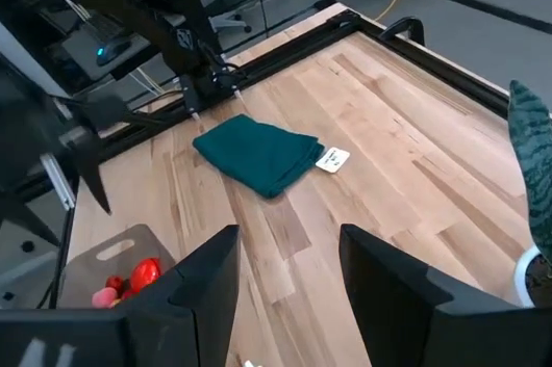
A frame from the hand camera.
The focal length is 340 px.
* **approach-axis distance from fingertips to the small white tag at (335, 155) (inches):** 16.6
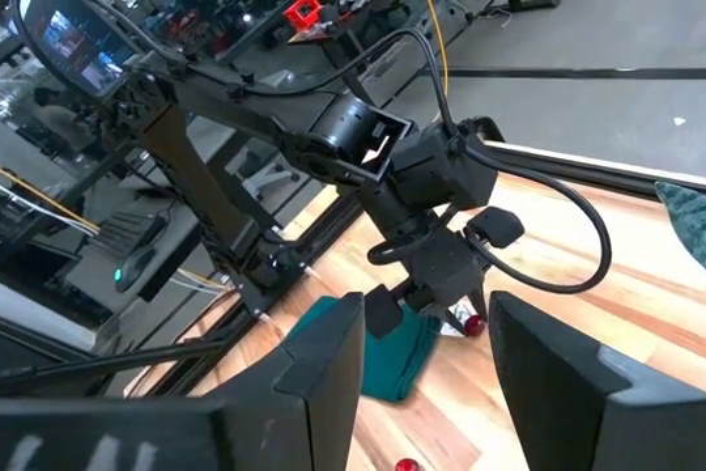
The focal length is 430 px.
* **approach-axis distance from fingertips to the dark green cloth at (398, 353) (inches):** 12.8
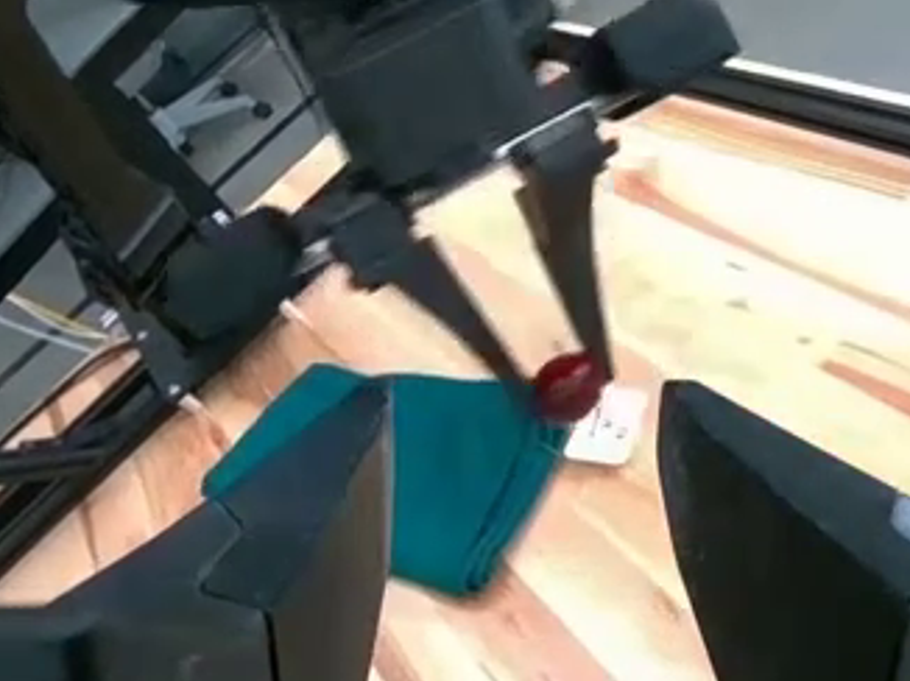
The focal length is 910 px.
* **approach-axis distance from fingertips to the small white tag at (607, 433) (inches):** 13.1
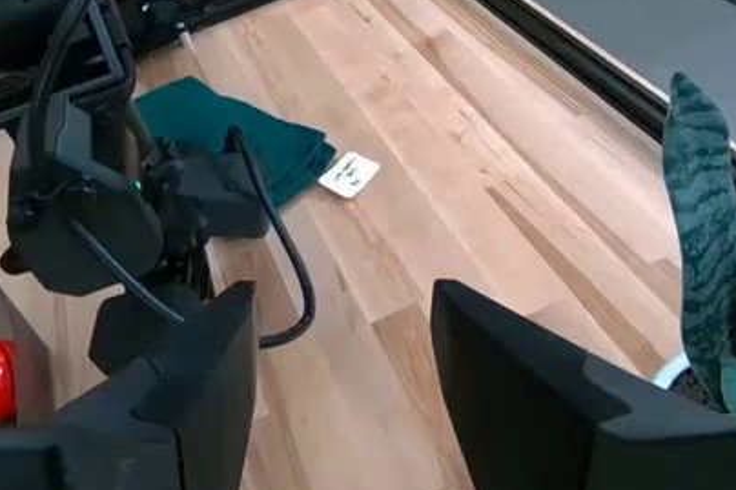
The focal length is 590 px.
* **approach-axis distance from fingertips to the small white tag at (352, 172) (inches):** 15.9
